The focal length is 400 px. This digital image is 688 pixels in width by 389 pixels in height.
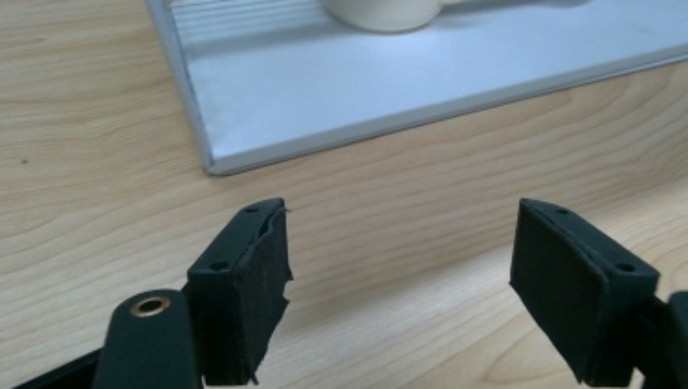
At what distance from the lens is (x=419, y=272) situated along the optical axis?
0.546 feet

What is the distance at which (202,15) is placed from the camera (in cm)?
26.1

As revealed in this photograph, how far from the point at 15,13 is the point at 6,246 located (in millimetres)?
201

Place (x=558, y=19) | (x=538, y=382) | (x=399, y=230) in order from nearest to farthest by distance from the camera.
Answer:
1. (x=538, y=382)
2. (x=399, y=230)
3. (x=558, y=19)

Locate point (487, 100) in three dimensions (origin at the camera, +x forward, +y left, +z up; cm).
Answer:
(22.6, -8.2, 5.4)

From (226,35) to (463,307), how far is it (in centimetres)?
20.6

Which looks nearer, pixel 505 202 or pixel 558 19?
pixel 505 202

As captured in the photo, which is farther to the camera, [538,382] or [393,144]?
[393,144]

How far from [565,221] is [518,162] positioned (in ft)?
0.443

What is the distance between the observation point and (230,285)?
0.229 feet

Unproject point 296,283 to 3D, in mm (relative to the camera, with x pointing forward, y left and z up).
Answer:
(162, 19, -36)

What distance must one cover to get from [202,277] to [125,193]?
141mm

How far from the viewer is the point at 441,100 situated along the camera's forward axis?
8.44 inches

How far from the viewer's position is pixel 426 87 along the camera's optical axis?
0.221m

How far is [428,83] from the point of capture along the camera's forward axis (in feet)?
0.733

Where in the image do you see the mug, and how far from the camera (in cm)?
(386, 4), 23.7 cm

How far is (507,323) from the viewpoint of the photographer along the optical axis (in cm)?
15.3

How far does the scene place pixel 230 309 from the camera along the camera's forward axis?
0.071m
